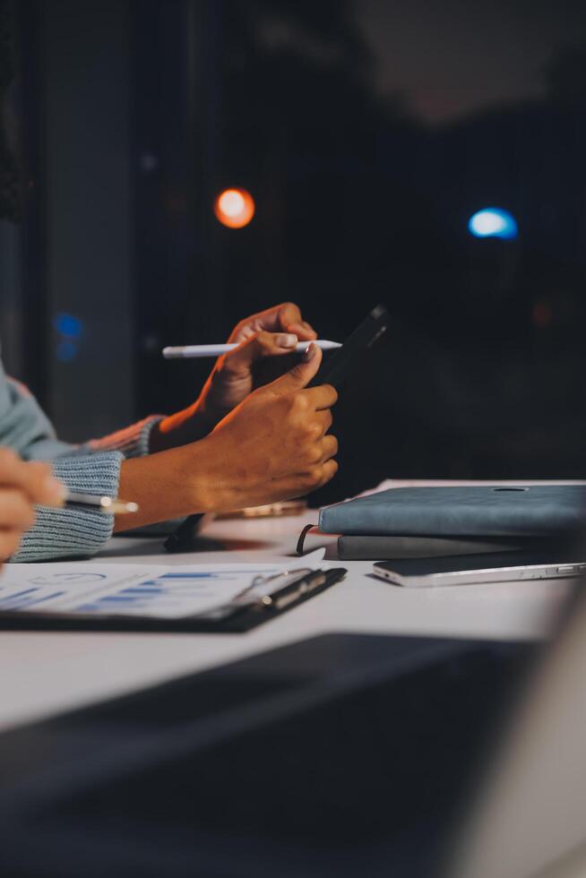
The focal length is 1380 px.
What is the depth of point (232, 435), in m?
1.093
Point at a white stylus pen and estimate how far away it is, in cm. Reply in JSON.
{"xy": [228, 348], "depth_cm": 125.6}
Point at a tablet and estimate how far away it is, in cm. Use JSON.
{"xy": [352, 349], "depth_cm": 114.7}
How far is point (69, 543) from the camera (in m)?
1.053
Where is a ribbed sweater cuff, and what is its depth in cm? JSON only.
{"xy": [74, 520], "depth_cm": 105.1}
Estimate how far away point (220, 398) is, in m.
1.315
